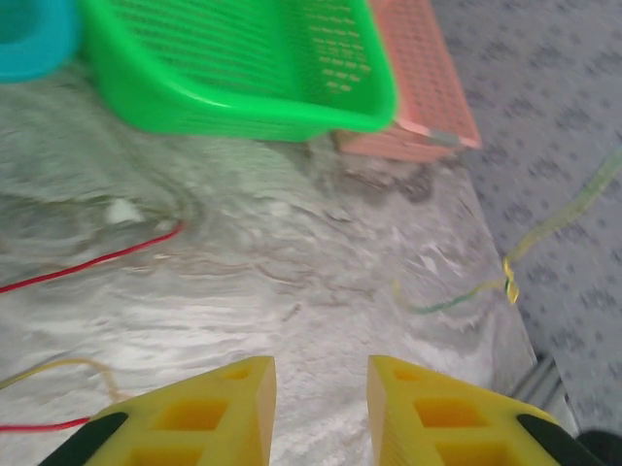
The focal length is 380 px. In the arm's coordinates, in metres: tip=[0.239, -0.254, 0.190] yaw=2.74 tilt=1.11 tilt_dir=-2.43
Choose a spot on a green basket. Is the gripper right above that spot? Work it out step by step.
Green basket: pixel (277, 70)
Spot straight below the gripper: (110, 407)
Error right in the image ≈ 0.080 m
Error up in the image ≈ 0.324 m
Image right, in the arm's axes = (cos(yaw), sin(yaw)) = (cos(2.74), sin(2.74)) = (-0.920, 0.391)
Image up, in the arm's axes = (-sin(yaw), cos(yaw)) = (-0.391, -0.920)
Move = error right · image right + error up · image up = 0.080 · (-0.920, 0.391) + 0.324 · (-0.391, -0.920) = (-0.200, -0.267) m
New position = tip + move = (0.239, -0.254) + (-0.200, -0.267) = (0.039, -0.521) m
Length of the move = √((-0.200)² + (-0.267)²) = 0.334 m
Lined up (within 0.02 m)? 0.334 ≥ 0.02, so no
